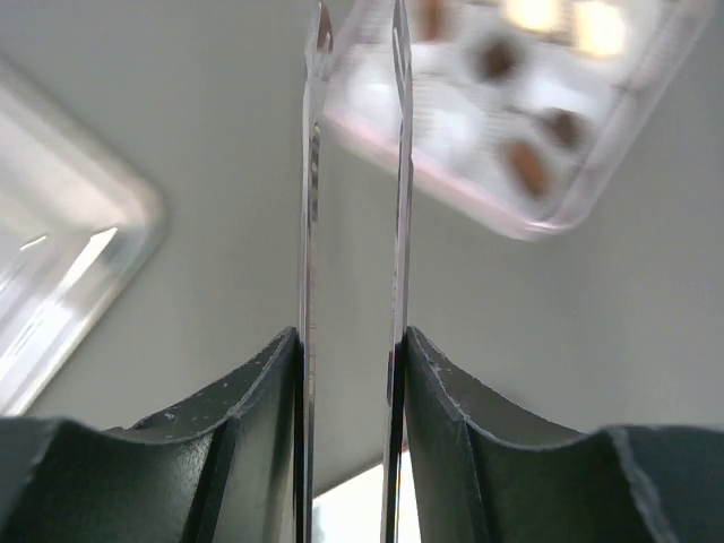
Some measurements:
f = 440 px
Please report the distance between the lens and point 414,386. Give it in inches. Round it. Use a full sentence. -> Point 414,386 lies at roughly 4 in from the camera.
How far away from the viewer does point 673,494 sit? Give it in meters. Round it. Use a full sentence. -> Point 673,494 lies at roughly 0.03 m from the camera.
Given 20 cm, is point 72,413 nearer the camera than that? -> nope
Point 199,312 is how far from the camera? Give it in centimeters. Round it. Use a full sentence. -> Relative to the camera, point 199,312 sits at a depth of 35 cm.
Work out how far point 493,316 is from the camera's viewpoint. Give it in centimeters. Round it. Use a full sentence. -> The distance between the lens and point 493,316 is 33 cm.
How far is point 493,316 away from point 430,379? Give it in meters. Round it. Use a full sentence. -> The segment joining point 493,316 and point 430,379 has a length of 0.24 m.
